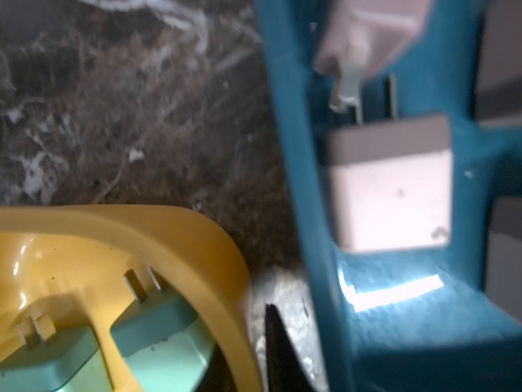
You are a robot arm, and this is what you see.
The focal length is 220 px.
need to line the fingers up with the yellow tray located at (30, 262), which way, left or right?
Answer: Left
how far is the yellow tray located at (30, 262) in front of gripper along the direction its pointing
(Unit: cm)
Answer: Around 3.3 centimetres
